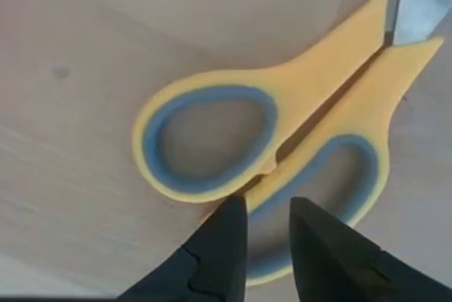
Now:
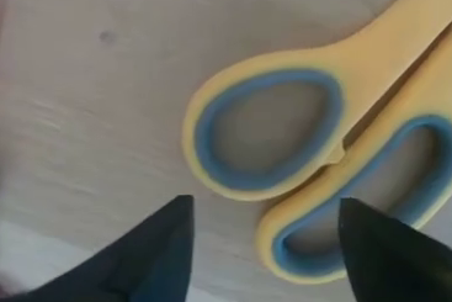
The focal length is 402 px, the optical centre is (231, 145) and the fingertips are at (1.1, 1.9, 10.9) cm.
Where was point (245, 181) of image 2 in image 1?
[188, 185]
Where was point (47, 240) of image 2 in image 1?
out of view
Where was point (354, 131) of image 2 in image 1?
[285, 146]
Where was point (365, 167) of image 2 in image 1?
[295, 176]
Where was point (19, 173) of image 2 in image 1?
out of view
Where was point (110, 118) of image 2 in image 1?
[57, 142]
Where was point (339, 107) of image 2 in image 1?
[273, 123]
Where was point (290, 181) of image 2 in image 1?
[227, 187]
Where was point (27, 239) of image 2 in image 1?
out of view
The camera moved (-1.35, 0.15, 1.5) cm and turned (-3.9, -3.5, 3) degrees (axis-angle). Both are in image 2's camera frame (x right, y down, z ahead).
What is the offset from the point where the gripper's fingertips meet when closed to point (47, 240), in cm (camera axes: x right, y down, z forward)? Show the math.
Same point in image 1: out of view, so can't triangulate
Estimated depth ≈ 13.8 cm
Right of the camera = (x − centre x) × depth / focal length = (47 − 231) × 13.8 / 402 = -6.3 cm
Down from the camera = (y − centre y) × depth / focal length = (240 − 145) × 13.8 / 402 = 3.3 cm
From the fingertips = (right, down, depth) − fingertips = (-6.3, 3.3, 13.8) − (1.1, 1.9, 10.9) = (-7.4, 1.4, 2.9) cm
Is that point where the fingertips would close? no
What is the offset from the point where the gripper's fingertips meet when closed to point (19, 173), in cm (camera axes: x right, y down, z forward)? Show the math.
Same point in image 1: out of view, so can't triangulate
Estimated depth ≈ 12.9 cm
Right of the camera = (x − centre x) × depth / focal length = (19 − 231) × 12.9 / 402 = -6.8 cm
Down from the camera = (y − centre y) × depth / focal length = (173 − 145) × 12.9 / 402 = 0.9 cm
From the fingertips = (right, down, depth) − fingertips = (-6.8, 0.9, 12.9) − (1.1, 1.9, 10.9) = (-7.9, -1.0, 2.0) cm
Is that point where the fingertips would close? no
